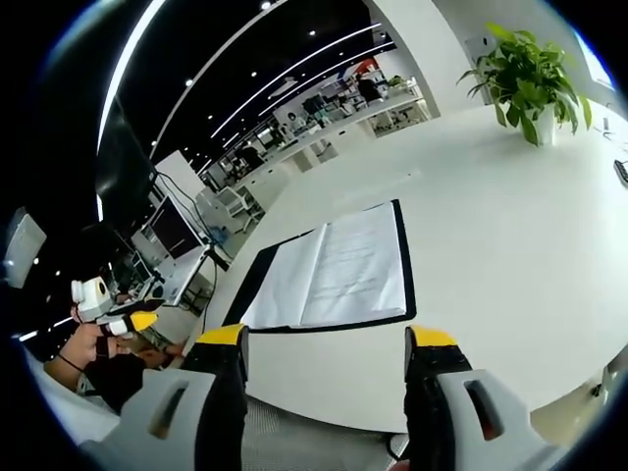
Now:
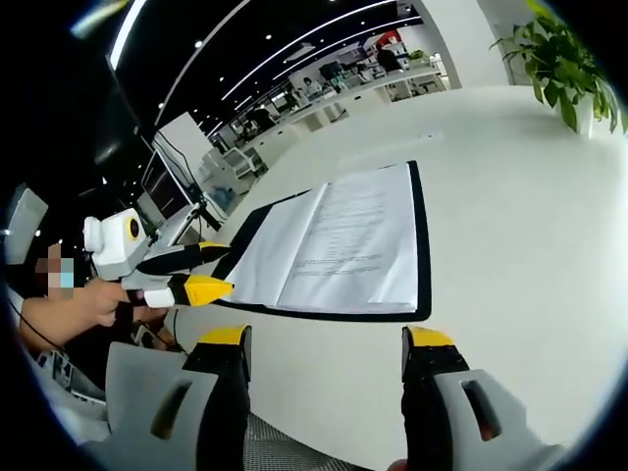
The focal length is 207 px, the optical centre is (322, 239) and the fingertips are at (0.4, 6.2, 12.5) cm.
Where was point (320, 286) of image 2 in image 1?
[333, 305]
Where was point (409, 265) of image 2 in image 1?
[398, 282]
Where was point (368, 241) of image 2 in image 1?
[366, 269]
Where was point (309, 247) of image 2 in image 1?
[320, 279]
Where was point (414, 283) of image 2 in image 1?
[402, 294]
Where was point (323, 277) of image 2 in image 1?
[334, 299]
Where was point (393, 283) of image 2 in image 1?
[387, 296]
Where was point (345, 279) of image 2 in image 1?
[352, 298]
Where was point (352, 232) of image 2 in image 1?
[353, 263]
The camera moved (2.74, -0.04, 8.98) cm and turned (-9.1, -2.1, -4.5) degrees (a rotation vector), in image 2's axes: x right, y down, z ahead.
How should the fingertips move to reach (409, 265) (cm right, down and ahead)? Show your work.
Match in image 1: (398, 282)
Lens distortion: too large to triangulate
Depth ≈ 21.2 cm
Right of the camera ≈ 9.6 cm
Down from the camera ≈ 2.8 cm
Offset = (right, down, depth) - fingertips = (9.6, 2.8, 21.2) - (0.4, 6.2, 12.5) = (9.2, -3.4, 8.7) cm
Would closing now pinch that exact spot? no
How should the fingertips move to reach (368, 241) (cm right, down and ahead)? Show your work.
Match in image 1: (366, 269)
Lens distortion: small
Without the rotation = (366, 269) rotated by (9.1, 2.1, 4.5) degrees = (372, 240)
Disparity in x = 372 - 368 = 4 px, too small to triangulate
Depth ≈ 27.2 cm
Right of the camera = (x - centre x) · depth / focal length = (368 - 322) · 27.2 / 207 = 6.0 cm
Down from the camera = (y - centre y) · depth / focal length = (241 - 239) · 27.2 / 207 = 0.3 cm
Offset = (right, down, depth) - fingertips = (6.0, 0.3, 27.2) - (0.4, 6.2, 12.5) = (5.6, -5.9, 14.7) cm
Would closing now pinch that exact spot? no
